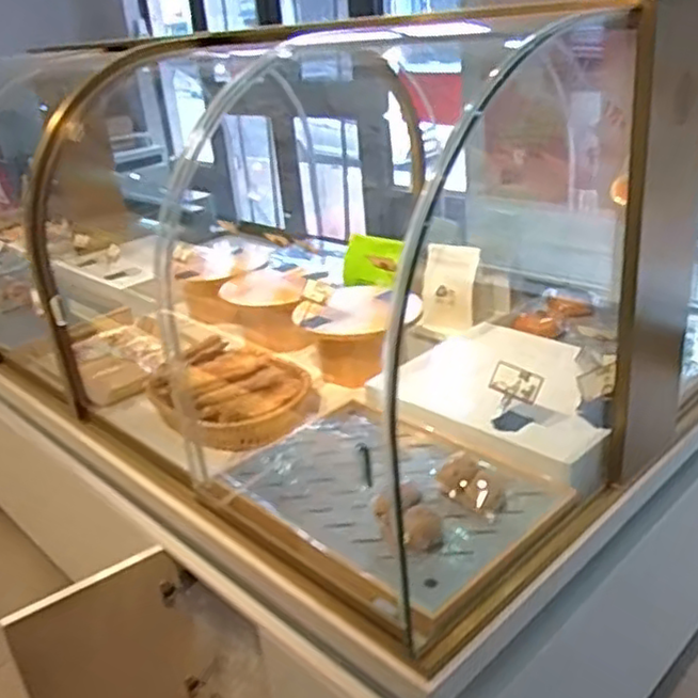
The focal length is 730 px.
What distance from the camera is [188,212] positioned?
2639 millimetres

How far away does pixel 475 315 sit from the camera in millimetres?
1835

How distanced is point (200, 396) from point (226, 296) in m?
0.510

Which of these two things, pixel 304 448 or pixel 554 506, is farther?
pixel 304 448

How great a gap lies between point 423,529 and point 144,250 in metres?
1.416

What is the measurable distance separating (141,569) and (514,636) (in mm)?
710

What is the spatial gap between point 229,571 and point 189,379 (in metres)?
0.385

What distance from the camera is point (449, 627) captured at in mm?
941

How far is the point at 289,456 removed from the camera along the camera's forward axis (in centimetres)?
127.0

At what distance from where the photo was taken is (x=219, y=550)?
1417mm

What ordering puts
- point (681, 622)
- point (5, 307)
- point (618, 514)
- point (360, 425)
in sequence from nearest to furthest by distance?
point (618, 514) → point (360, 425) → point (681, 622) → point (5, 307)

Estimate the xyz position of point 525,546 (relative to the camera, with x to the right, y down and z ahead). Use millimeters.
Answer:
(253, 283, 1048)

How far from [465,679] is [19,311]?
1.612 metres

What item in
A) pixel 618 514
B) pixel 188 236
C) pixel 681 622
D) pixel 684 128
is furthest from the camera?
pixel 188 236

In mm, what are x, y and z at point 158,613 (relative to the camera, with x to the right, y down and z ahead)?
(-365, 506, 1403)

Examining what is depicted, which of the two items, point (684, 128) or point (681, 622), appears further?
point (681, 622)

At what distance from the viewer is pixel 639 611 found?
1.362 meters

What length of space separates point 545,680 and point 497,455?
45.1 centimetres

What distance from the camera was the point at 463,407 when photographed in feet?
4.970

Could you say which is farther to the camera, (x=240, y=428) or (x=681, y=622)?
(x=681, y=622)

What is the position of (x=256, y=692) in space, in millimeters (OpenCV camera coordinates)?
(-183, 681, 1453)

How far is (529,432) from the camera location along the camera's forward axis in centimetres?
121.1

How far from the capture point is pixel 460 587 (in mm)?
976
